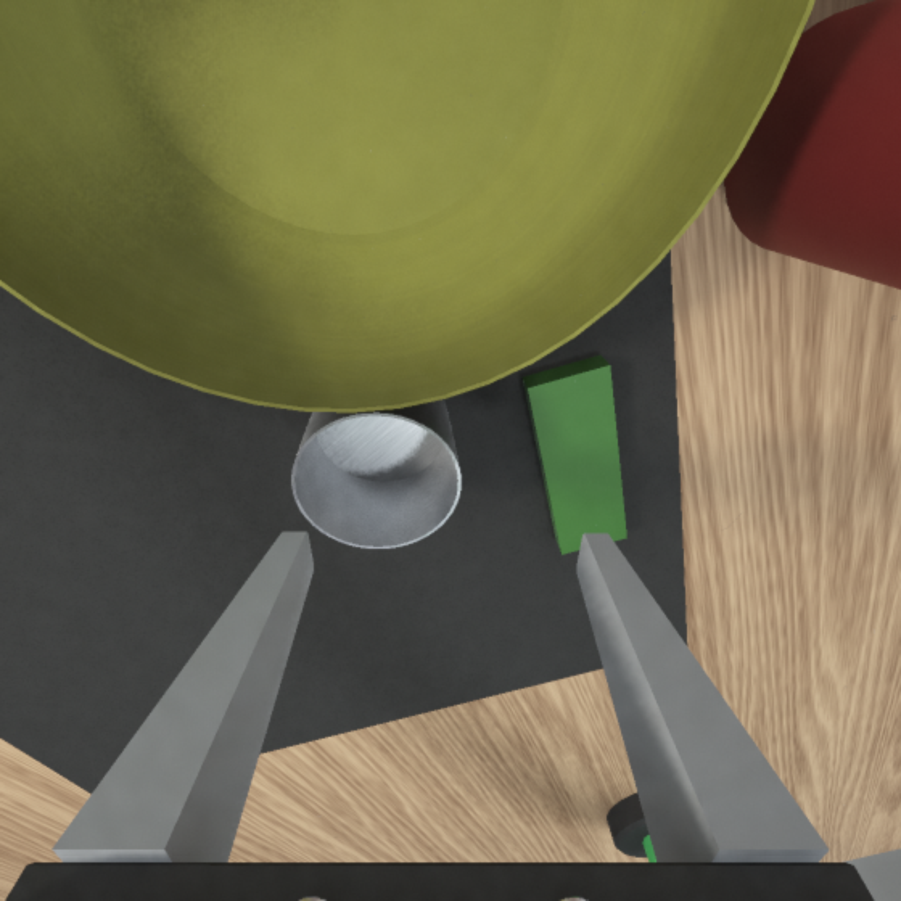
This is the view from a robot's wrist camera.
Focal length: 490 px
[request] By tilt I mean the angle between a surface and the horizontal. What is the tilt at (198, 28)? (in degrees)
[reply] 0°
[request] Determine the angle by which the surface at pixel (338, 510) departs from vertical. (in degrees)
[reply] 1°
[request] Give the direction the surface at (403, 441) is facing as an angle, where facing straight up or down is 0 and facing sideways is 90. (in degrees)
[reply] 0°
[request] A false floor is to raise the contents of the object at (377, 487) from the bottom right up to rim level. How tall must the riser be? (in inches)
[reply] 1.5 inches
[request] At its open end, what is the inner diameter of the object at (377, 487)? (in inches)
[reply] 2.1 inches
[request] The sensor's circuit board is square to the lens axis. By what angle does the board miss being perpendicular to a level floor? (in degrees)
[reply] 57°
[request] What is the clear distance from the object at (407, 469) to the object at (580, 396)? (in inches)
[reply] 1.3 inches
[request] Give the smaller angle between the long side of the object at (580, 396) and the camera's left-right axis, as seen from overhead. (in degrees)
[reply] 75°
